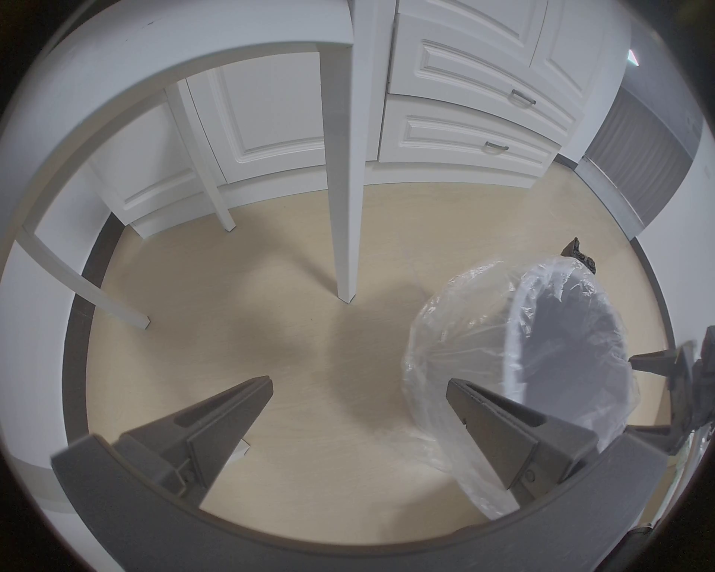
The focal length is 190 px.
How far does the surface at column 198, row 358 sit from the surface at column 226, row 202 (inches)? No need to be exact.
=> roughly 16 in
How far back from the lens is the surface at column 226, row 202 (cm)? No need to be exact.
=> Roughly 46 cm from the viewpoint.
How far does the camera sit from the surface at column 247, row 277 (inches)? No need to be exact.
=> That's 15 in.
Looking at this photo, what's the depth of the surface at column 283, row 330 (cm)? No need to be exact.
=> Looks like 33 cm.
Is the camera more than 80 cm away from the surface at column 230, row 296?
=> No
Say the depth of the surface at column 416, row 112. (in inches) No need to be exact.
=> That's 14 in.
